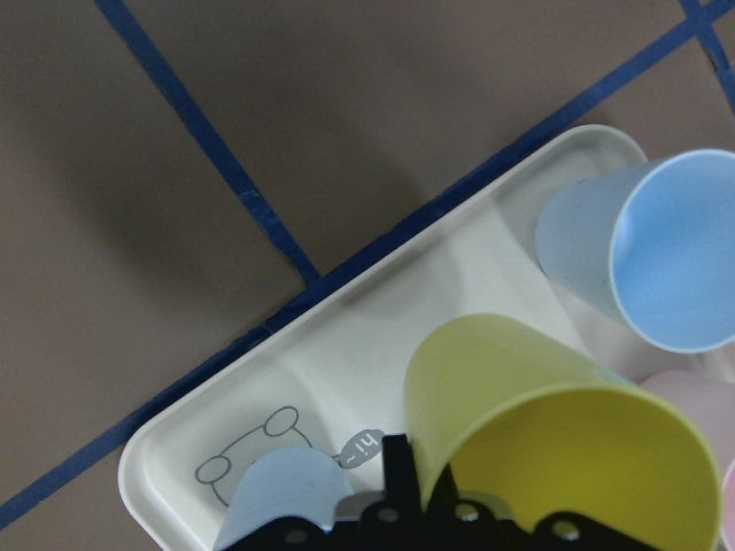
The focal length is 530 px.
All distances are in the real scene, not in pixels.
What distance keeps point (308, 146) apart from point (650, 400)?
0.579 ft

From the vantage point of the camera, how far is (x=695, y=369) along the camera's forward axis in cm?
30.2

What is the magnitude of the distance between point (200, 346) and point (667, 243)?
22.4cm

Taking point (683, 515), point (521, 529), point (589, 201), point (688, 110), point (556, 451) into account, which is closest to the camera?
point (521, 529)

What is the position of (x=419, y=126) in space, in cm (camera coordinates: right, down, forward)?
(2.4, -7.3, 25.7)

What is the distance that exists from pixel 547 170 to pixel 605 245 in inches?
3.41

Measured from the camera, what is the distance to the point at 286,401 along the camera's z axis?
0.867 feet

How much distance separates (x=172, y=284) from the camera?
9.78 inches

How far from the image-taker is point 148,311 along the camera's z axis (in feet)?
0.815

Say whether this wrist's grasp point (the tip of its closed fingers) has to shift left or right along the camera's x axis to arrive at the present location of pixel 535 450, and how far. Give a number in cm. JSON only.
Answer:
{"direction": "right", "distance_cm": 4.9}

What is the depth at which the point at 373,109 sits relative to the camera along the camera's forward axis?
252 mm

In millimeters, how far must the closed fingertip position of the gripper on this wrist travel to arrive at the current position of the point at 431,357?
42

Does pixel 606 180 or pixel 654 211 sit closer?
pixel 606 180

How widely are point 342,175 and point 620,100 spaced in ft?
0.490

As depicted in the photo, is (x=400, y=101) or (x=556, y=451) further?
(x=400, y=101)

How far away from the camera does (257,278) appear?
25.5cm

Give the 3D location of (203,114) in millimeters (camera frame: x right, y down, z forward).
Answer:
(-75, -74, 240)

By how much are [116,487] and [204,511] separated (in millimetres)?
44

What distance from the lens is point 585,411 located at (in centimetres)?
18.3

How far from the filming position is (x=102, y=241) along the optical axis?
240 mm

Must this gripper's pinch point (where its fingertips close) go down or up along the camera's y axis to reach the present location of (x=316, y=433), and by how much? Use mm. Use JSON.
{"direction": "down", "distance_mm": 21}

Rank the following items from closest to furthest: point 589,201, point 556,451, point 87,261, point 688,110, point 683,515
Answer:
point 683,515 < point 556,451 < point 589,201 < point 87,261 < point 688,110

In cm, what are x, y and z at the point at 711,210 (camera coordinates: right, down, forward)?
(14.2, -2.8, 22.1)

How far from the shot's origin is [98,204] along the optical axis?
23.8cm

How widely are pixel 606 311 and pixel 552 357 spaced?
2.50 inches

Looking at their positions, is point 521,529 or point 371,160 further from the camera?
point 371,160

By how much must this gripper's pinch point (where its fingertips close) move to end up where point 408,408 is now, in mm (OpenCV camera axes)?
(0, -15, 14)
